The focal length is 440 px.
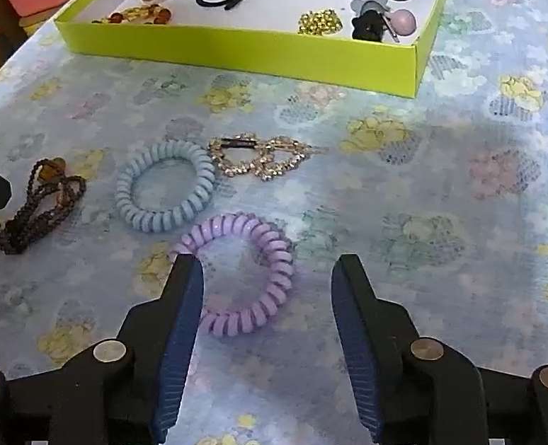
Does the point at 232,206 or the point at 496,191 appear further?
the point at 232,206

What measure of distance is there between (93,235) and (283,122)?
0.111 meters

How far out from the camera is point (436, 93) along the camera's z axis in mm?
205

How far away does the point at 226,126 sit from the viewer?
22.2cm

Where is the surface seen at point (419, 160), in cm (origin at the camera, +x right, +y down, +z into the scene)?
(6.5, -2.6, 18.6)

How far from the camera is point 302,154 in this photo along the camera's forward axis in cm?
20.2

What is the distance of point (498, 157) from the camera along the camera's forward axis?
0.177 m

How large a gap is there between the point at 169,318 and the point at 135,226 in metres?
0.114

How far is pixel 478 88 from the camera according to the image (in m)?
0.200

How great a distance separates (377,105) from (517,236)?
3.79 inches

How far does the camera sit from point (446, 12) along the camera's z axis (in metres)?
0.238

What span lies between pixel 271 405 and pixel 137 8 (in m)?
0.297

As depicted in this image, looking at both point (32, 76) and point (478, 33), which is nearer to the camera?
point (478, 33)

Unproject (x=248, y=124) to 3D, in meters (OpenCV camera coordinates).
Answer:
(-0.013, -0.051, 0.221)

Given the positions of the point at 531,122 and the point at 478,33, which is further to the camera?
the point at 478,33

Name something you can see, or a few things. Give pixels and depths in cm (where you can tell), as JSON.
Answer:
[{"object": "blue coil hair tie", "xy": [161, 226]}, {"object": "purple coil hair tie", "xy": [267, 236]}, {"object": "gold rhinestone clip", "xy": [267, 158], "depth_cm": 20.4}]

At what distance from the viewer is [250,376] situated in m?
0.153

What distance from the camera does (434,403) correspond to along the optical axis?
67 mm
